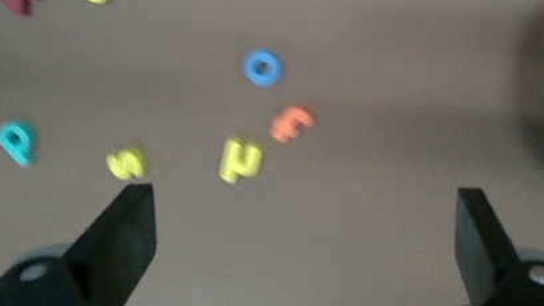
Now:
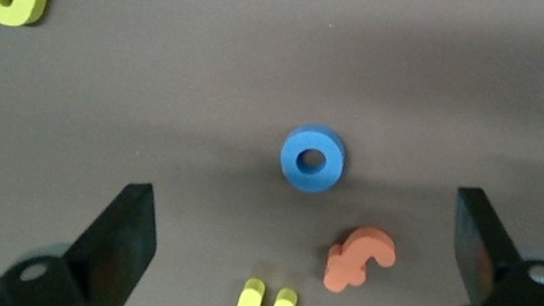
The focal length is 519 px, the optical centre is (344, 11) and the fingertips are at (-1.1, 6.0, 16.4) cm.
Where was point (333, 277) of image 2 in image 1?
[278, 133]
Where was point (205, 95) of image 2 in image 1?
[202, 35]
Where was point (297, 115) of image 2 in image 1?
[254, 44]
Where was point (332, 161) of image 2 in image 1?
[275, 69]
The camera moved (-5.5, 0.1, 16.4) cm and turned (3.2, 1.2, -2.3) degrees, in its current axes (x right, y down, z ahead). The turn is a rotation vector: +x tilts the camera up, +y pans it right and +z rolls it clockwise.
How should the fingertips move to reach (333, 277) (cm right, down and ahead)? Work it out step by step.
Same point in image 1: (278, 133)
Lens distortion: small
With the camera's turn undone = (278, 133) rotated by (-3.2, -1.2, 2.3) degrees = (260, 161)
Shift in y = 161 - 277 = -116 px
Pixels from centre = 161 - 11 = 150 px
Depth = (focal length * move down - pixels from centre * move ahead) / shift = (519 * 0.1 - 150 * 16.4) / (-116) = (51.9 - 2460) / (-116) = -2408.1 / (-116) = 20.8 cm
Right of the camera = (x - centre x) * depth / focal length = (333 - 344) * 20.8 / 519 = -0.4 cm
Down from the camera = (y - centre y) * depth / focal length = (277 - 11) * 20.8 / 519 = 10.7 cm
Offset = (right, down, depth) - fingertips = (-0.4, 10.7, 20.8) - (-1.1, 6.0, 16.4) = (0.7, 4.7, 4.4) cm
Between the fingers? no
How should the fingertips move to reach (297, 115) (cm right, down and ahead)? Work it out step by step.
Same point in image 1: (254, 44)
Lens distortion: small
With the camera's turn undone = (254, 44) rotated by (-3.2, -1.2, 2.3) degrees = (240, 70)
Shift in x = 240 - 297 = -57 px
Pixels from centre = 240 - 344 = -104 px
Depth = (focal length * move right - pixels from centre * move ahead) / shift = (519 * (-5.5) - (-104) * 16.4) / (-57) = (-2854.5 - (-1705.6)) / (-57) = -1148.9 / (-57) = 20.2 cm
Right of the camera = (x - centre x) * depth / focal length = (297 - 344) * 20.2 / 519 = -1.8 cm
Down from the camera = (y - centre y) * depth / focal length = (115 - 11) * 20.2 / 519 = 4.0 cm
Offset = (right, down, depth) - fingertips = (-1.8, 4.0, 20.2) - (-1.1, 6.0, 16.4) = (-0.7, -2.0, 3.8) cm
Between the fingers? no
